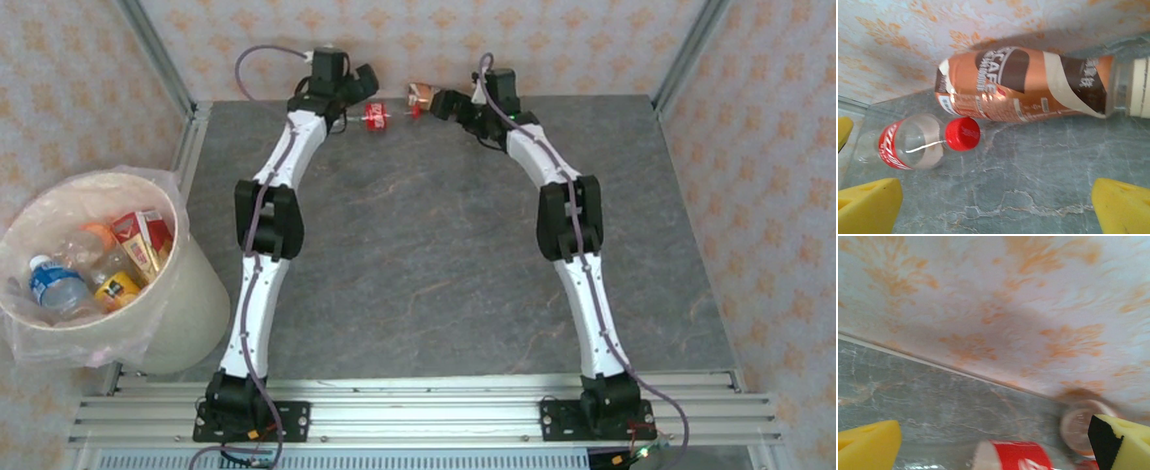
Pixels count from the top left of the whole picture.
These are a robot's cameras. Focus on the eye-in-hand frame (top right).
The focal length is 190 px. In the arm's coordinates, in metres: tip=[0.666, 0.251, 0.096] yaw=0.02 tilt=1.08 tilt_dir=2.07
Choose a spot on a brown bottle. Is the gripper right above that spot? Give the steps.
Brown bottle: at (1023, 85)
Where the gripper would land: (1054, 192)
Error right in the image ≈ 0.012 m (measured in the arm's xy plane; from this camera angle, the point appears left of the landing spot)
Error up in the image ≈ 0.061 m
Image right, in the arm's axes = (cos(yaw), sin(yaw)) = (cos(0.02), sin(0.02)) = (1.000, 0.020)
Image up, in the arm's axes = (-sin(yaw), cos(yaw)) = (-0.020, 1.000)
Move = error right × image right + error up × image up = 0.012 × (1.000, 0.020) + 0.061 × (-0.020, 1.000) = (0.011, 0.061) m
Goal = tip + move = (0.666, 0.251) + (0.011, 0.061) = (0.677, 0.312) m
Length of the move = √(0.011² + 0.061²) = 0.062 m
Lined up (within 0.02 m)? 0.062 ≥ 0.02, so no
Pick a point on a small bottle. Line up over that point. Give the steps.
Small bottle: at (918, 145)
Where the gripper would land: (1054, 192)
Error right in the image ≈ -0.127 m
Error up in the image ≈ 0.050 m
Image right, in the arm's axes = (cos(yaw), sin(yaw)) = (cos(0.02), sin(0.02)) = (1.000, 0.020)
Image up, in the arm's axes = (-sin(yaw), cos(yaw)) = (-0.020, 1.000)
Move = error right × image right + error up × image up = -0.127 × (1.000, 0.020) + 0.050 × (-0.020, 1.000) = (-0.128, 0.047) m
Goal = tip + move = (0.666, 0.251) + (-0.128, 0.047) = (0.538, 0.298) m
Length of the move = √((-0.128)² + 0.047²) = 0.136 m
Lined up before the move (within 0.02 m)? 0.136 ≥ 0.02, so no
